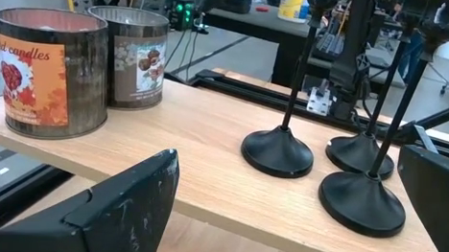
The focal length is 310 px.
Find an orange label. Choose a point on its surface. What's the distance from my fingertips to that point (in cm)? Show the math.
Where the fingertips would meet: pixel (286, 158), depth ≈ 11.0 cm
Orange label: pixel (32, 65), depth ≈ 21.7 cm
Forward = object depth − fingertip depth = 21.7 − 11.0 = 10.7 cm
Right of the fingertips ≈ -16.9 cm
Down from the fingertips ≈ -4.6 cm
Straight-line distance = √(forward² + right² + down²) = √(10.7² + (-16.9)² + (-4.6)²) = 20.5 cm
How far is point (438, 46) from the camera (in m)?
0.191
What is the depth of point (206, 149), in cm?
27.4
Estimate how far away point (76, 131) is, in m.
0.251
